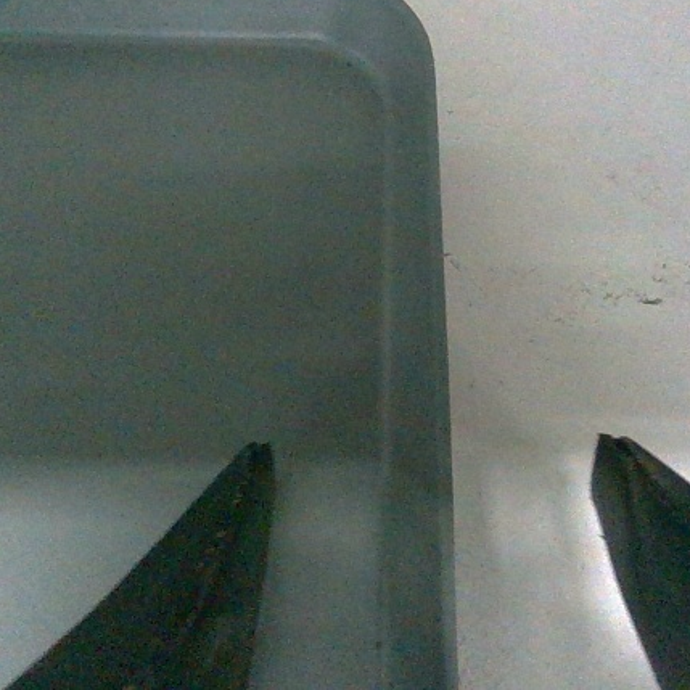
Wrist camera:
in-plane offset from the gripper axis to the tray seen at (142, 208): Left: 57 millimetres / up: 23 millimetres.
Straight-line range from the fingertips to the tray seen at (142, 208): 79 millimetres.
